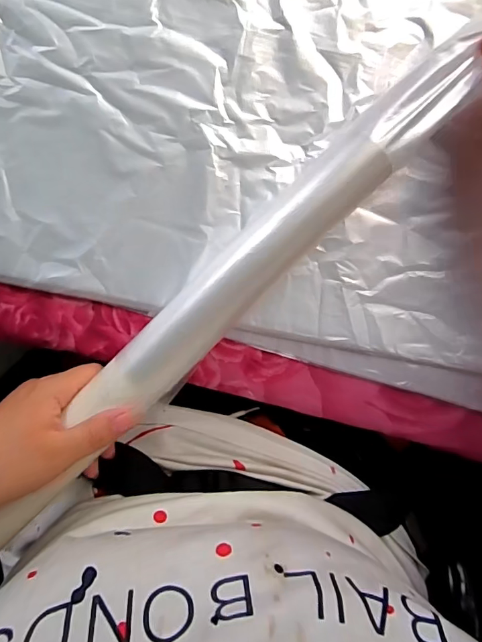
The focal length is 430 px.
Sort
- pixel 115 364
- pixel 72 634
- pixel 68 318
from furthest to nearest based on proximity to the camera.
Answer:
pixel 68 318 > pixel 115 364 > pixel 72 634

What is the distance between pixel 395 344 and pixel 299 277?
83 mm

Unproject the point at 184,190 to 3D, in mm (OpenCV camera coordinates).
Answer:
(-39, -89, 279)

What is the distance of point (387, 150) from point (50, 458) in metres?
0.262

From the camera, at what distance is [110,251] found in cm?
28.4

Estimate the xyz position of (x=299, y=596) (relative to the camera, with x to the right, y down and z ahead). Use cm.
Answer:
(2.6, 12.8, 22.0)

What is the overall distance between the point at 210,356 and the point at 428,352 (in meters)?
0.154

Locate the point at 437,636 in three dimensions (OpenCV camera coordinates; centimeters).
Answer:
(9.2, 14.7, 22.7)

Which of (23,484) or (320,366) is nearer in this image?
(23,484)

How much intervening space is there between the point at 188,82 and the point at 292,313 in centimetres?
17.0

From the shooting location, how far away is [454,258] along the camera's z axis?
30.7cm

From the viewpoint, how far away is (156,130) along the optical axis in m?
0.268

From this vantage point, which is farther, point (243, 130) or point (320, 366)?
point (320, 366)

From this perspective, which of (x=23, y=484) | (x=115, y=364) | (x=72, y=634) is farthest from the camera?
(x=115, y=364)

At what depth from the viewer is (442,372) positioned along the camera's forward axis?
32.2 centimetres

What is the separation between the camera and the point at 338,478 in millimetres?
356

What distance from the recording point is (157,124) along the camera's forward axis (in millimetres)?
268

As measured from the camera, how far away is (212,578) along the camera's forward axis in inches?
9.00

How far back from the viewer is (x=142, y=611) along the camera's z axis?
21.1cm

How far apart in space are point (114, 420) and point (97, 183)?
15.3 centimetres

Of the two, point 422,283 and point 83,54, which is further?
point 422,283

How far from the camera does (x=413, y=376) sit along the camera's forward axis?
12.74 inches

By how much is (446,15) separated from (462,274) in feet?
0.558
